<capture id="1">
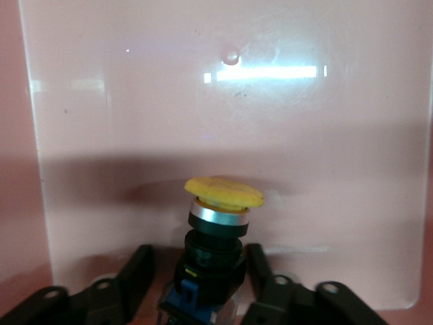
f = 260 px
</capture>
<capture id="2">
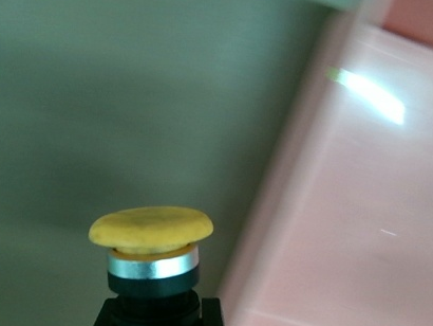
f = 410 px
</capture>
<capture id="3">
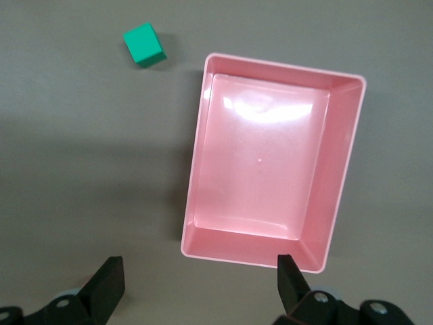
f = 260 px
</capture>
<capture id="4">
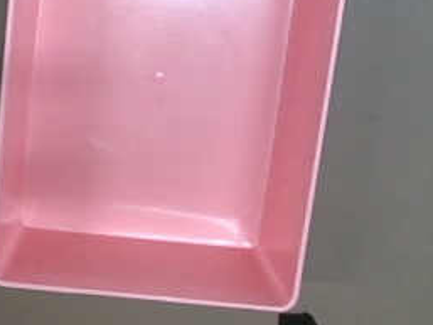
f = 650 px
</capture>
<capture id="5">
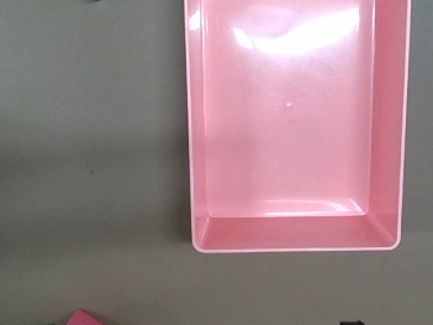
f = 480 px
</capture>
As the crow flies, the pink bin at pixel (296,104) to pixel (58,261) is 40 cm.
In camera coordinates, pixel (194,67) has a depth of 56 cm.
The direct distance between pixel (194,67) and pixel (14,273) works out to 40 cm.
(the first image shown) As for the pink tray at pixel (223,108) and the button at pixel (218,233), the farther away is the pink tray.
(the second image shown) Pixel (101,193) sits 33 cm from the camera.
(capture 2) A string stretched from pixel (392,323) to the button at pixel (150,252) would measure 32 cm.
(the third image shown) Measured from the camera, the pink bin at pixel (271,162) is 51 cm away.
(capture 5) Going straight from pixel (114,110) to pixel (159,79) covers 7 cm.
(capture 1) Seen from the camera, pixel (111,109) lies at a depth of 14 cm.
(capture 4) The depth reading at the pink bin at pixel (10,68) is 47 cm.
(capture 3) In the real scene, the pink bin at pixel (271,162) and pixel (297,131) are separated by 8 cm, point to point.
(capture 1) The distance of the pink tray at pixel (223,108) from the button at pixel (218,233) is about 7 cm.
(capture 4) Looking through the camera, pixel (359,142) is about 61 cm away.
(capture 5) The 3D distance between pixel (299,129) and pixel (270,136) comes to 4 cm.
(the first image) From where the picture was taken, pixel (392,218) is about 15 cm away.
